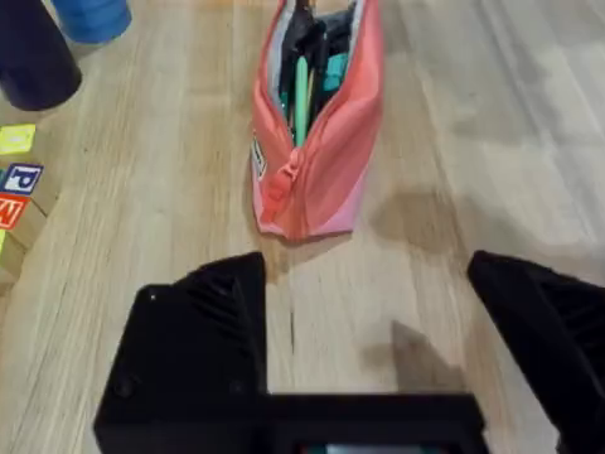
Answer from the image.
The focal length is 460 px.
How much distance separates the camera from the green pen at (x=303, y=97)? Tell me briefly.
The camera sees the green pen at (x=303, y=97) at a depth of 38cm.
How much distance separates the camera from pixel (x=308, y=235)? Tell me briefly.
The camera sees pixel (x=308, y=235) at a depth of 34cm.
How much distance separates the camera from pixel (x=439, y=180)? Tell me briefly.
The camera sees pixel (x=439, y=180) at a depth of 39cm.
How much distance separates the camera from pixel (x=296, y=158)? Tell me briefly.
The camera sees pixel (x=296, y=158) at a depth of 29cm.
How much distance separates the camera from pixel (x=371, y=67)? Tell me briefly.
The camera sees pixel (x=371, y=67) at a depth of 35cm.
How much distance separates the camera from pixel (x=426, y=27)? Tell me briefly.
The camera sees pixel (x=426, y=27) at a depth of 50cm.
